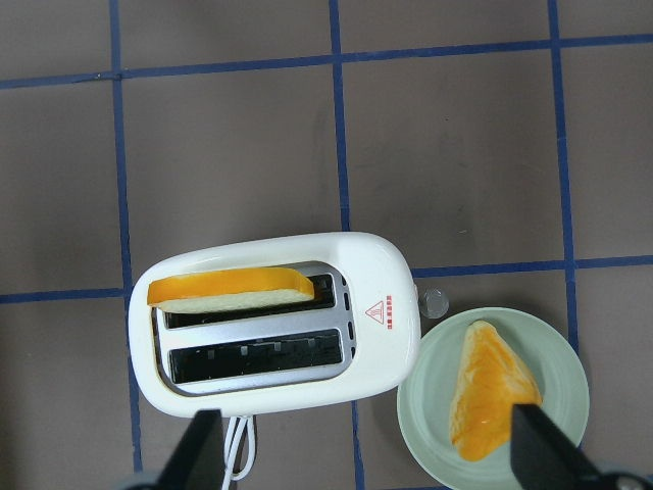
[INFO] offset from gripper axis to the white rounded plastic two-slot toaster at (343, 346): left by 1 millimetre / down by 40 millimetres
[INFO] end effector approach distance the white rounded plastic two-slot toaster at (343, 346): 193 millimetres
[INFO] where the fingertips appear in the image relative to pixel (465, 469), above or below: above
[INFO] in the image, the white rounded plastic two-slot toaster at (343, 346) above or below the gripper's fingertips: above
